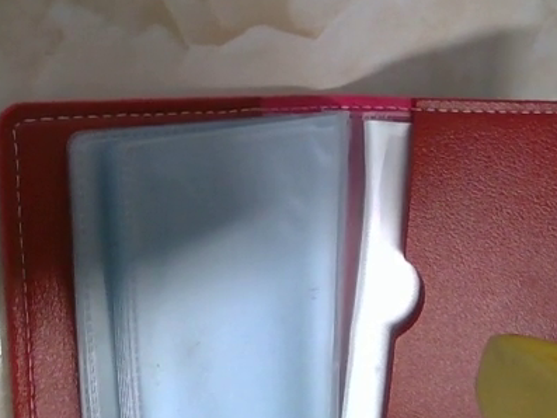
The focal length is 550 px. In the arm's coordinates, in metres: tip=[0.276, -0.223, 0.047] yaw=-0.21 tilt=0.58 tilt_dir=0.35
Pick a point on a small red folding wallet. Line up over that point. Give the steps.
Small red folding wallet: at (515, 181)
Where the gripper would land: (157, 315)
Gap right in the picture ≈ 0.094 m
Gap up in the picture ≈ 0.021 m
Picture right, in the arm's axes = (cos(yaw), sin(yaw)) = (cos(-0.21), sin(-0.21)) = (0.978, -0.208)
Picture up, in the arm's axes = (-sin(yaw), cos(yaw)) = (0.208, 0.978)
Move = gap right × picture right + gap up × picture up = 0.094 × (0.978, -0.208) + 0.021 × (0.208, 0.978) = (0.096, 0.001) m
Goal = tip + move = (0.276, -0.223) + (0.096, 0.001) = (0.372, -0.222) m
Length of the move = √(0.096² + 0.001²) = 0.096 m
Lined up already (within 0.02 m)? 0.096 ≥ 0.02, so no
